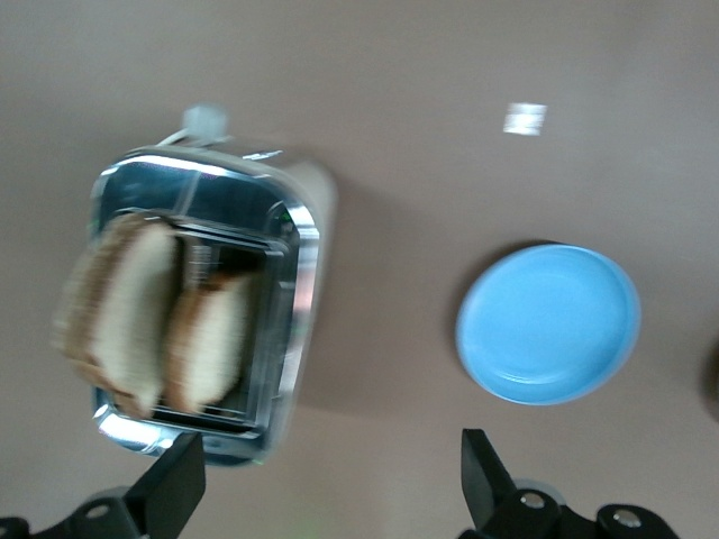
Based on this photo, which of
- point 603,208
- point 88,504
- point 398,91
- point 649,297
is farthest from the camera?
point 649,297

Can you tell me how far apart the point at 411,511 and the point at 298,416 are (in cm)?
22.0

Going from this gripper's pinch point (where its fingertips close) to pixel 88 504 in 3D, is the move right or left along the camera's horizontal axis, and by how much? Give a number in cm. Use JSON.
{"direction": "left", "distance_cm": 5.6}

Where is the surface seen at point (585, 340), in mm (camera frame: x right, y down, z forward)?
(263, 79, 511)

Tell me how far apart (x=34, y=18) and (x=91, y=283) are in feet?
1.122

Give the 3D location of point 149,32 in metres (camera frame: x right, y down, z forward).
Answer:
(-0.203, -0.230, 0.410)

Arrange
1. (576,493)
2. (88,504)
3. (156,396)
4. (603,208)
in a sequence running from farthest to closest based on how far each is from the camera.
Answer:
1. (576,493)
2. (603,208)
3. (156,396)
4. (88,504)

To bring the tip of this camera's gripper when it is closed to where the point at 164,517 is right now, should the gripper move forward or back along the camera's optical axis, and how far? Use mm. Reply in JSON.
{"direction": "back", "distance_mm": 45}

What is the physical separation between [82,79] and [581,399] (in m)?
0.663

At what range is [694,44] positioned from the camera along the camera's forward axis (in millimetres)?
415

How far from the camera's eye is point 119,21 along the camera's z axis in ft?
1.335

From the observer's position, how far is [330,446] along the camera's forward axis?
1.862 feet

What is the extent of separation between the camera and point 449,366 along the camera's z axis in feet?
1.735

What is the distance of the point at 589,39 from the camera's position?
414mm

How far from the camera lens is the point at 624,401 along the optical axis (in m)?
0.546

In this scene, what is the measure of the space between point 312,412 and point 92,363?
0.345 meters

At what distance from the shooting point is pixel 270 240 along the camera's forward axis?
0.293m

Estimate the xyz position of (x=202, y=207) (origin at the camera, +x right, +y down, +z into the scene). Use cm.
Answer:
(-10.5, -4.4, 28.4)

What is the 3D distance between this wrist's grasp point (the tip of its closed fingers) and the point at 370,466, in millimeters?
458

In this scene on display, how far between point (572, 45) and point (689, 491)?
0.599 metres

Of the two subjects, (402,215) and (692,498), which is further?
(692,498)

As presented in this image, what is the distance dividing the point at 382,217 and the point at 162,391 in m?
0.269

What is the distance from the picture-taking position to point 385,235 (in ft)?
1.561

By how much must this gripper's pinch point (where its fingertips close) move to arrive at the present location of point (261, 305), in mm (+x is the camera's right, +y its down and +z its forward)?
(-63, -39, 151)

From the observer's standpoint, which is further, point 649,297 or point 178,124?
point 649,297

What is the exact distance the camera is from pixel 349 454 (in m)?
0.572
